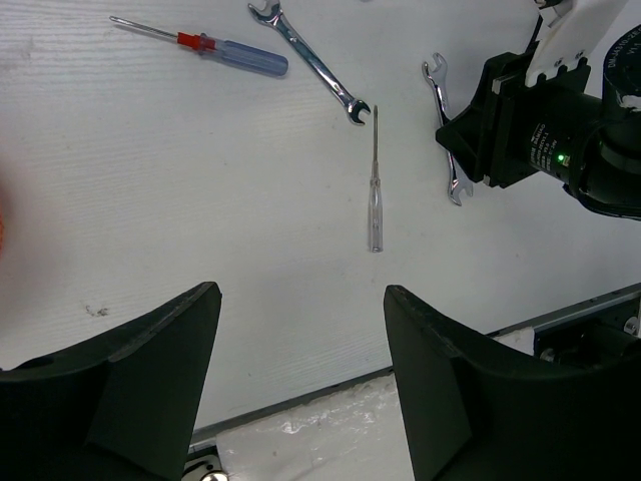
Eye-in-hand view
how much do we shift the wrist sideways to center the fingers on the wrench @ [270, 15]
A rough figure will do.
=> 3 centimeters to the left
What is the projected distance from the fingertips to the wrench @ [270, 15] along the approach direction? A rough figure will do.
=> ~25 centimeters
